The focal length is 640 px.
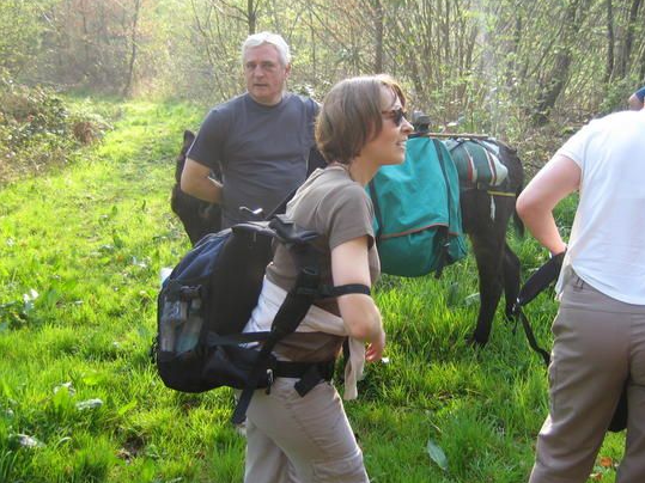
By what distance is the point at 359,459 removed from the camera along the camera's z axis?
210 centimetres

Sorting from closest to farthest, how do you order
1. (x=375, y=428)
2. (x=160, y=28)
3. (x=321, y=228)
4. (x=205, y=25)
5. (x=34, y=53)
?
(x=321, y=228) < (x=375, y=428) < (x=205, y=25) < (x=34, y=53) < (x=160, y=28)

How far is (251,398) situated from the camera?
2.10 m

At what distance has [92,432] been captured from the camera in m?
3.44

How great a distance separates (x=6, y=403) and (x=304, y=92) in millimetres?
4564

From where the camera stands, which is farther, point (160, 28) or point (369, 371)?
point (160, 28)

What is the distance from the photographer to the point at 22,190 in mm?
9982

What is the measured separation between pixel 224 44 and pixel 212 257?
9767mm

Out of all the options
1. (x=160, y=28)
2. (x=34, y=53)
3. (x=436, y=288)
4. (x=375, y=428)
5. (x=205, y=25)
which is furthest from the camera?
(x=160, y=28)

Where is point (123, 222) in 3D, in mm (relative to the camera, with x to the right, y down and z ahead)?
(-2532, -237, 8190)

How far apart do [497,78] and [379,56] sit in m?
1.41

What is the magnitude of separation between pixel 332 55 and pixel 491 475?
729 centimetres

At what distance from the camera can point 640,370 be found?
6.53ft

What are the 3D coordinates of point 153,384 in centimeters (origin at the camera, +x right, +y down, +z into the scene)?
(-104, 88, 395)

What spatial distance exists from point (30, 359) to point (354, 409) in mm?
2133

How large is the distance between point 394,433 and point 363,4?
5905 mm

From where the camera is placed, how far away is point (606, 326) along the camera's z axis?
2002mm

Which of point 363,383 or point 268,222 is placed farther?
point 363,383

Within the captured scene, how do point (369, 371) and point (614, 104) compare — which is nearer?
point (369, 371)

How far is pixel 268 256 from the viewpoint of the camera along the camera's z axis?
2.17m

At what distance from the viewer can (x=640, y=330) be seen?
1950 millimetres

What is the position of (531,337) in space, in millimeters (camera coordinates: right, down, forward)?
(875, 403, 2696)

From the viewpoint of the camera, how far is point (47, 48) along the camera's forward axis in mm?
23134
